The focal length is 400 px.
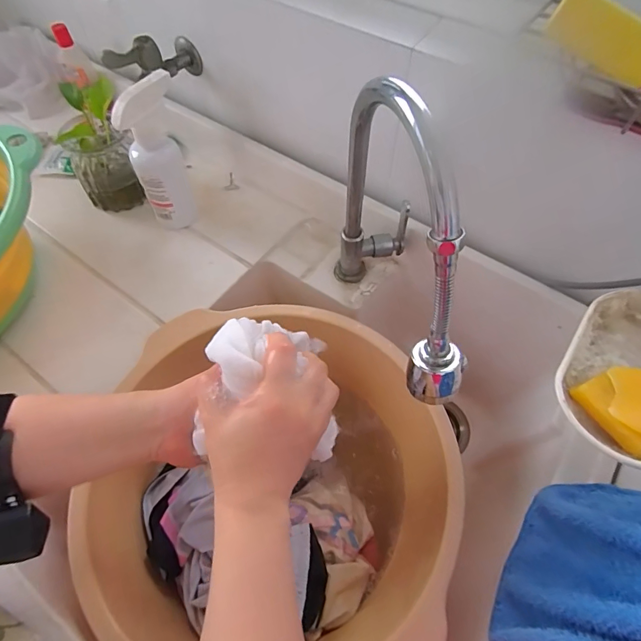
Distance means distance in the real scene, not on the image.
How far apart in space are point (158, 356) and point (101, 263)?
19.5 cm

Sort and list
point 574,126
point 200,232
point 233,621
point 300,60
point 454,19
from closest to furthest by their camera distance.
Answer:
point 233,621 → point 574,126 → point 454,19 → point 300,60 → point 200,232

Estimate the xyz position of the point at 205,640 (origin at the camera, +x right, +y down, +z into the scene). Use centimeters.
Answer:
(-6.7, 18.6, 23.4)

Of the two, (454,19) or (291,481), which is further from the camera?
(454,19)

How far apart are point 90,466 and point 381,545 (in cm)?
35.2

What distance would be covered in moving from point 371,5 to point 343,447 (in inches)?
20.43

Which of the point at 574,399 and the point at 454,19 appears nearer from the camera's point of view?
the point at 574,399

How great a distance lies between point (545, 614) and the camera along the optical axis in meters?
0.296

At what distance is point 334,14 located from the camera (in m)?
0.419

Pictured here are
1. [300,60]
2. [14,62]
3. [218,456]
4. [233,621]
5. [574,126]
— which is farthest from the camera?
[14,62]

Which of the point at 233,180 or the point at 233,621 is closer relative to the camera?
the point at 233,621

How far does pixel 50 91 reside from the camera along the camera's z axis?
2.415ft

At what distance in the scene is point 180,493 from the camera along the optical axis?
18.54 inches

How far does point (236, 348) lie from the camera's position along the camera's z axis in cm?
29.5

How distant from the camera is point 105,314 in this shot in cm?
50.9

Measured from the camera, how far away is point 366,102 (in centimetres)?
30.5

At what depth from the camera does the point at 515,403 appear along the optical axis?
0.588m

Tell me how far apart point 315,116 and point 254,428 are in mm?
455

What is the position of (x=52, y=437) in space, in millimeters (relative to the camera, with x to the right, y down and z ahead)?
(-196, 86, 293)

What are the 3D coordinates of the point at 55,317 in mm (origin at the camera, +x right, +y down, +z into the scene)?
(-337, -4, 510)

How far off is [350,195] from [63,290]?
39.3 cm

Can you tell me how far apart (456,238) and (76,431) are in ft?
1.006

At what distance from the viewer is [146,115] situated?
1.502 ft
